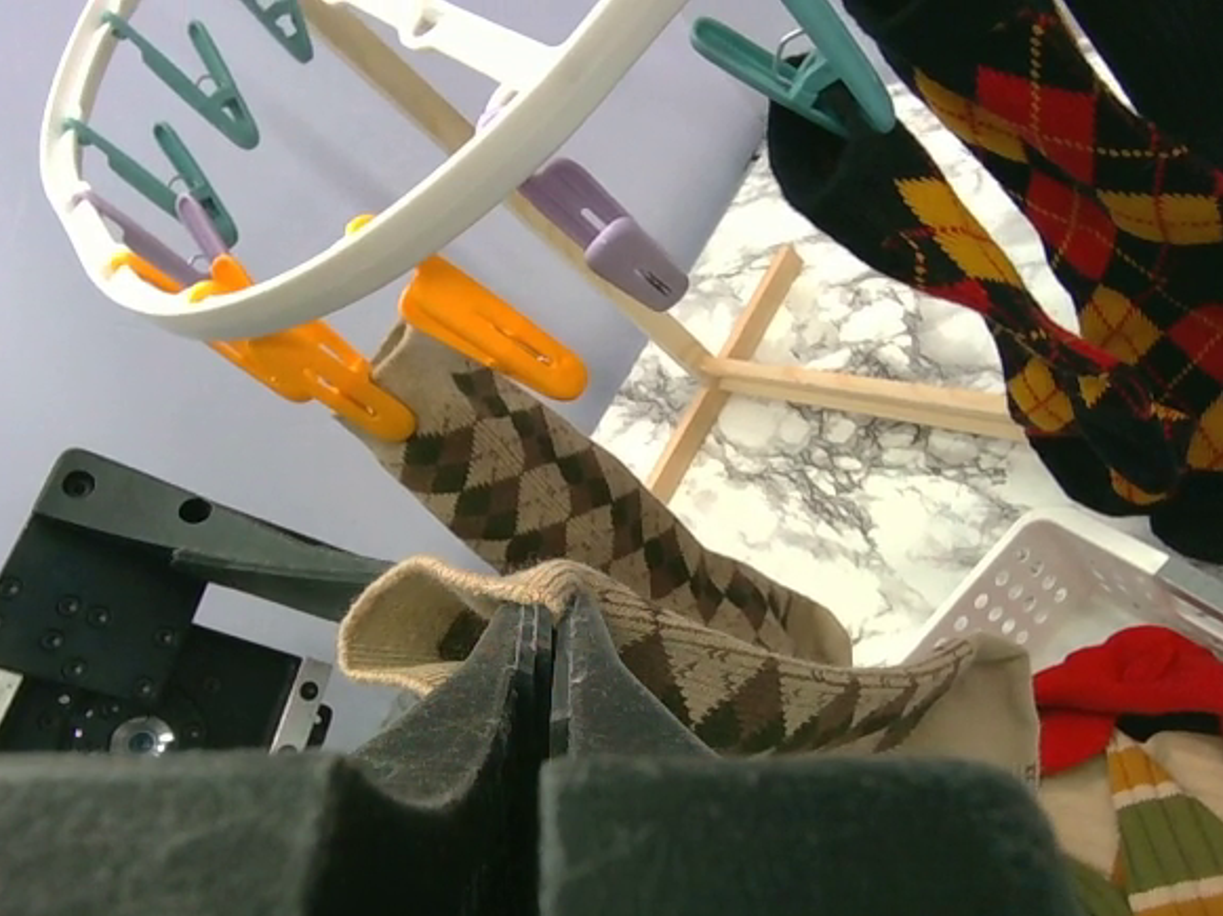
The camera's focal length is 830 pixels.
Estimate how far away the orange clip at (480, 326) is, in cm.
23.1
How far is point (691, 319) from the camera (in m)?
0.82
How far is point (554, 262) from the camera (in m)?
0.84
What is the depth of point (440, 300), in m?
0.22
